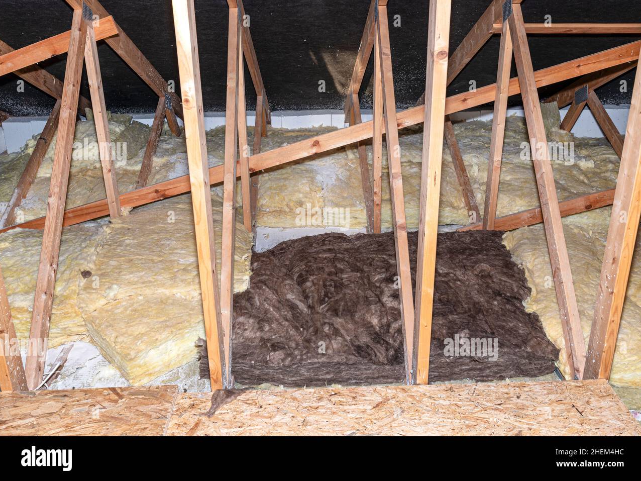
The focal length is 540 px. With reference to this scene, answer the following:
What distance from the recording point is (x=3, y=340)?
2613mm

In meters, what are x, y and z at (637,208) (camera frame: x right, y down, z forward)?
(1.39, -0.14, 2.36)

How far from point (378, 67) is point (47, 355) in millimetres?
3268

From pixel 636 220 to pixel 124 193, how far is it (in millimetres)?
4255

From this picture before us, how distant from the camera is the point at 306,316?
12.9 feet

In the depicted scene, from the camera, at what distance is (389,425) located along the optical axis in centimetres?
238

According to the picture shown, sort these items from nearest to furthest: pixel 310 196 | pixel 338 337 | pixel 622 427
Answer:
1. pixel 622 427
2. pixel 338 337
3. pixel 310 196

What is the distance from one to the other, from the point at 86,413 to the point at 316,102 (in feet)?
15.6

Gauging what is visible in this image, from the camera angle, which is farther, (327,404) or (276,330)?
(276,330)

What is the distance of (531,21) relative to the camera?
4.60 metres

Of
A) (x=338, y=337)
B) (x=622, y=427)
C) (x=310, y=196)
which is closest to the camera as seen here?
(x=622, y=427)

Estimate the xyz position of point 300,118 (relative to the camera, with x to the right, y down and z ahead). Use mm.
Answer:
(-249, -1525, 6755)

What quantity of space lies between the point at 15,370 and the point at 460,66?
4.23m

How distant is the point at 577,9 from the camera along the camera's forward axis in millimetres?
4328

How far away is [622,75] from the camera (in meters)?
5.63

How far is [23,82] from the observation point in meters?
5.43

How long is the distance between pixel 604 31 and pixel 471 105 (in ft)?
4.15

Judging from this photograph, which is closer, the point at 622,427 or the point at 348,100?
the point at 622,427

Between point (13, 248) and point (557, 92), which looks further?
point (557, 92)

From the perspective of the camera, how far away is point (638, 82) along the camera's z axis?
228 centimetres

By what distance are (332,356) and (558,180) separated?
3583mm

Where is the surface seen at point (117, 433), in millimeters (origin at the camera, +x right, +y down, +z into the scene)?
(-886, 841, 2357)

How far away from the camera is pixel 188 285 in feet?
13.4
